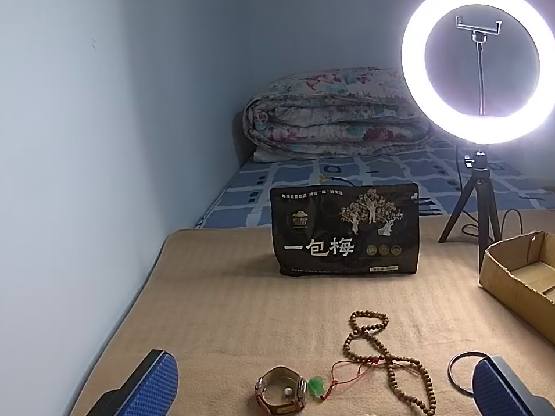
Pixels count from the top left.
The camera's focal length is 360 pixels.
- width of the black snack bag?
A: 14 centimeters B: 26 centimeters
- A
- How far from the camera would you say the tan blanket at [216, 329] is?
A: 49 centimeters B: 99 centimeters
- A
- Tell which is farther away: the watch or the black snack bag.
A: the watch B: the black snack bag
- B
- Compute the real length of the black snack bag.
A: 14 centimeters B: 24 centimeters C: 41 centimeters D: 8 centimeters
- B
